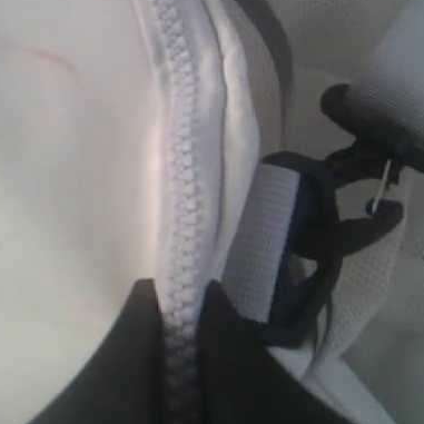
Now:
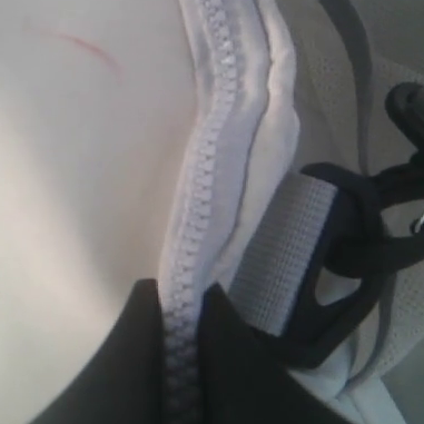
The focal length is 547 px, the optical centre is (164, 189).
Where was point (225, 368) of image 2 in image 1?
on the gripper
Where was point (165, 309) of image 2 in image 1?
moved
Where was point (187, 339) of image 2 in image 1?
on the gripper
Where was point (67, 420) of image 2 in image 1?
on the gripper
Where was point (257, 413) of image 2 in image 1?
on the gripper
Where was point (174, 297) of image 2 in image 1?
moved
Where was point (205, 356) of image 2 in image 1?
on the gripper
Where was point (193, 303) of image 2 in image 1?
moved
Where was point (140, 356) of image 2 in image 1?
on the gripper
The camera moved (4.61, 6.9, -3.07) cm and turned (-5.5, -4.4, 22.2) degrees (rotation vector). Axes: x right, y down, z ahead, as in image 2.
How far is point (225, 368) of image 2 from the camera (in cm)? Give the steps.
Same point in image 1: it moves with the camera, so can't triangulate
Estimated depth ≈ 8.2 cm
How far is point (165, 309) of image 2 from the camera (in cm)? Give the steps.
Same point in image 1: it moved, so can't triangulate
Estimated depth ≈ 10.7 cm
